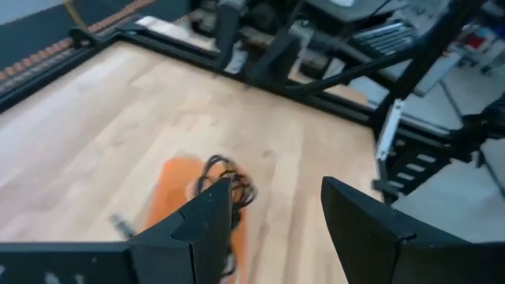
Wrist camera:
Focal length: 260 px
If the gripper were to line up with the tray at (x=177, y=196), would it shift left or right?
left
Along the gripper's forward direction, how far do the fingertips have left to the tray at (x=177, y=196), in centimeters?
about 25 centimeters
